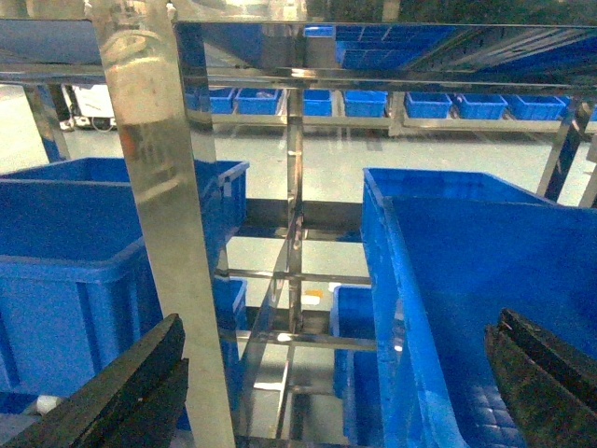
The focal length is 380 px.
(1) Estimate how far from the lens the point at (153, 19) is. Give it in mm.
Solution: The point at (153, 19) appears at a camera distance of 159mm.
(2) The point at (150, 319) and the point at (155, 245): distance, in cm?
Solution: Measured point to point, the point at (150, 319) and the point at (155, 245) are 24.8cm apart.
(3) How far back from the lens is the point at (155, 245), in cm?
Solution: Seen from the camera, the point at (155, 245) lies at a depth of 21.8cm.
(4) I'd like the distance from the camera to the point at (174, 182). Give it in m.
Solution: The camera is separated from the point at (174, 182) by 0.197m.
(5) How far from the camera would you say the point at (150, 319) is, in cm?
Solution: The estimated depth of the point at (150, 319) from the camera is 43.0cm.
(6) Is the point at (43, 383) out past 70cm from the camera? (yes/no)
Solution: no
